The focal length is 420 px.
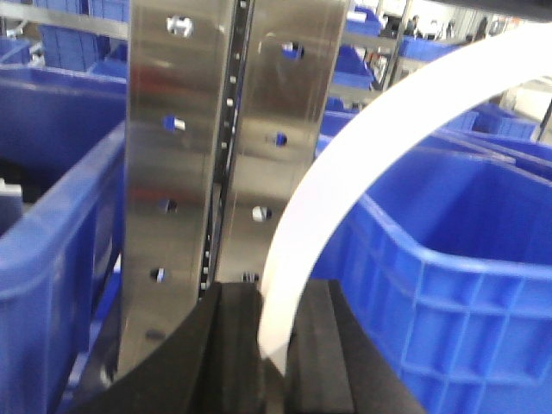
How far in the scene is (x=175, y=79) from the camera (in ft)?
0.724

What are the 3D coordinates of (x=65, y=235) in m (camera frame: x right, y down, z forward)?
(-0.101, 0.024, 0.217)

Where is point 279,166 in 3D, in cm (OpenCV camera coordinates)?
(0.8, -1.3, 25.5)

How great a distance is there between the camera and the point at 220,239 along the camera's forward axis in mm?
273

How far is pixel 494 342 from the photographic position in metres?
0.265

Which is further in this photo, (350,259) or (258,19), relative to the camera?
(350,259)

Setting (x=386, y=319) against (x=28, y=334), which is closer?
(x=28, y=334)

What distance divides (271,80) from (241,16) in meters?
0.036

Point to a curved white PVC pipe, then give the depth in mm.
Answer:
[345, 172], 104 mm

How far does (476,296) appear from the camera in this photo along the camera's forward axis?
0.253 m

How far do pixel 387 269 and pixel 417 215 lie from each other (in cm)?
41.6

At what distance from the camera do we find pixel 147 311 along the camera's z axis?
28.5cm

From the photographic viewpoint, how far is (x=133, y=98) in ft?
0.705

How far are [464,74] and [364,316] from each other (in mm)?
257

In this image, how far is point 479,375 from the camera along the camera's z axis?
10.88 inches

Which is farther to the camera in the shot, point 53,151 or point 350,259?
point 53,151

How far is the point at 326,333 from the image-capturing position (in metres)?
0.090

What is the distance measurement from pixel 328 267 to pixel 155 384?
0.367m
